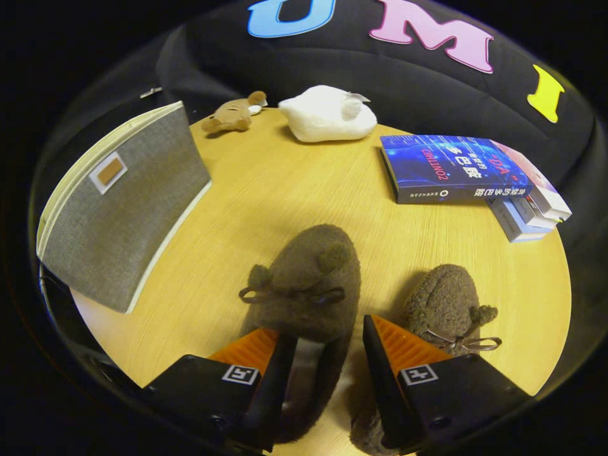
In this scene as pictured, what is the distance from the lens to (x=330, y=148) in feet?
1.251

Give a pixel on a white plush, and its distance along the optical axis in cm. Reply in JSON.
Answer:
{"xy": [327, 114], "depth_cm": 31.7}

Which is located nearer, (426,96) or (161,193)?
(161,193)

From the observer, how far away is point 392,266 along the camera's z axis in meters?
0.216

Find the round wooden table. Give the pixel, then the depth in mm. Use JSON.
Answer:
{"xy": [279, 190], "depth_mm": 307}

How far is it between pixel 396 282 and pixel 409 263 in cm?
3.3

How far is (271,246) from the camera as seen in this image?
0.800 ft

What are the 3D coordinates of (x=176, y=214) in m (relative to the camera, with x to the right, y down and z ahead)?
(-0.186, -0.024, 0.261)

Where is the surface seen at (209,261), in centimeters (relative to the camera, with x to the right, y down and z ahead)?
(-12.0, 4.5, 23.9)

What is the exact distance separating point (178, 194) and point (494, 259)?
0.469m

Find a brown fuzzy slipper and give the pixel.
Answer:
(304,278)

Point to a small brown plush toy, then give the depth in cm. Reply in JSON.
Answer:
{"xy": [232, 115], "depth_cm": 42.6}

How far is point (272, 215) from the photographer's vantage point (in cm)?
27.6

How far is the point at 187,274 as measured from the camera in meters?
0.229

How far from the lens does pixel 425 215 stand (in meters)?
0.261

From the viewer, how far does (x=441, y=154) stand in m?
0.273

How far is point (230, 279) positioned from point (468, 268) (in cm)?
29.6

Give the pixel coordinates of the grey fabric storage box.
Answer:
(121, 209)

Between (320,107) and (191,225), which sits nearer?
(191,225)

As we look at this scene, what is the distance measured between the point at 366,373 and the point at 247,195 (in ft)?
0.989

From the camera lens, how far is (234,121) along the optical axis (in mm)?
430

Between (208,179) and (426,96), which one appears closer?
(208,179)
